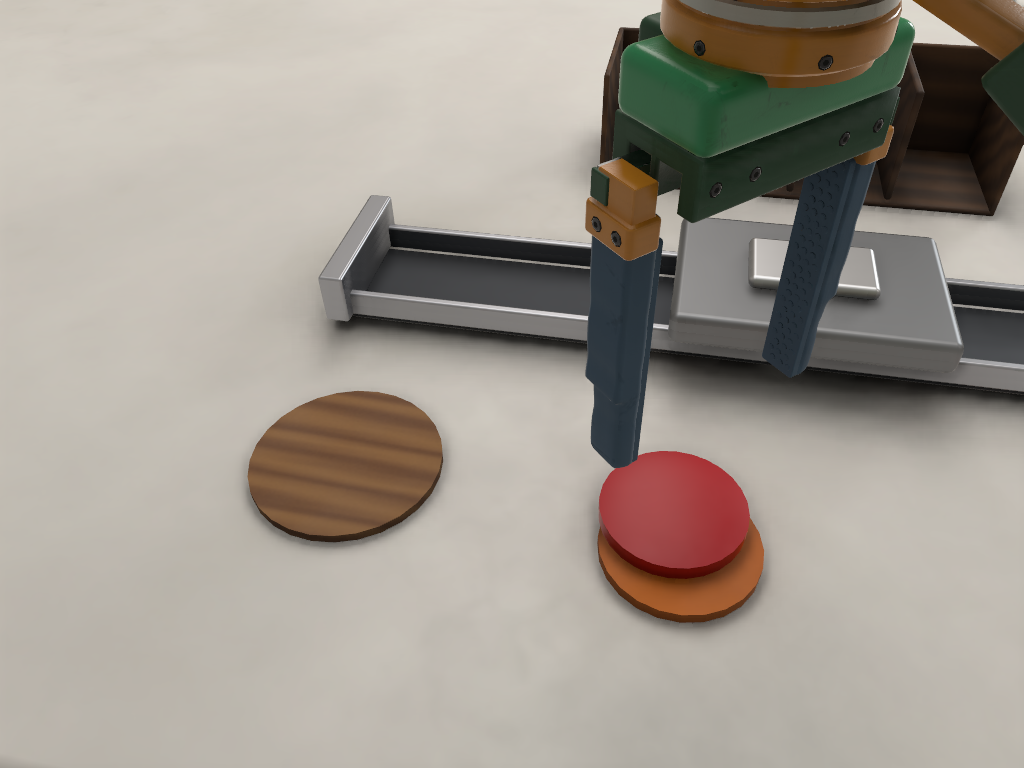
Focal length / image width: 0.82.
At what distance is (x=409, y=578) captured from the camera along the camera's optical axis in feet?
1.27

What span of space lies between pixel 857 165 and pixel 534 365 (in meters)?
0.24

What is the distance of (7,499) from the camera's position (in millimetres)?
428

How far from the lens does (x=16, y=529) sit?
1.358ft

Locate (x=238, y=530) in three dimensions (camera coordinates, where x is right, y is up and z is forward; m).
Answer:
(-0.133, -0.071, 0.410)

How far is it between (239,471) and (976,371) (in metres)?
0.39

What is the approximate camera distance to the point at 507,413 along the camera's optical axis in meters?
0.46

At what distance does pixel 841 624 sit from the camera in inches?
14.36

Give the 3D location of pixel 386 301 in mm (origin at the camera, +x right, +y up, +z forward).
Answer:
(-75, 49, 505)

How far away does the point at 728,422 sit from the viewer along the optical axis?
0.46m

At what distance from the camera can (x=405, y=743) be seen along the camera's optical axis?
33.2 centimetres

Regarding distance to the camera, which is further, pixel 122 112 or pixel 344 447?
pixel 122 112

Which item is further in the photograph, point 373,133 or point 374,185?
point 373,133

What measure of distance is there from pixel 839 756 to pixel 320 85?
2.278ft

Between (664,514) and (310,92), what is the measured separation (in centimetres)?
56.6

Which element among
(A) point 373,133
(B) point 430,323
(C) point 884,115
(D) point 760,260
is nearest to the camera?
(C) point 884,115

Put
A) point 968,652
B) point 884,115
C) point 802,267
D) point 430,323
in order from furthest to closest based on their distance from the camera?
1. point 430,323
2. point 968,652
3. point 802,267
4. point 884,115

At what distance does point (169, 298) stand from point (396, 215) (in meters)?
0.17

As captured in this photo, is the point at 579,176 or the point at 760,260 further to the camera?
the point at 579,176

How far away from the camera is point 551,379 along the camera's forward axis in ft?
1.58

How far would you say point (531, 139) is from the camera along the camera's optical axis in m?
0.70

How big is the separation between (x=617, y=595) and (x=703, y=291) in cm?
18.1

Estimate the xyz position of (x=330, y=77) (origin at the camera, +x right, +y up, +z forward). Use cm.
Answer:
(-17.2, 29.0, 79.7)
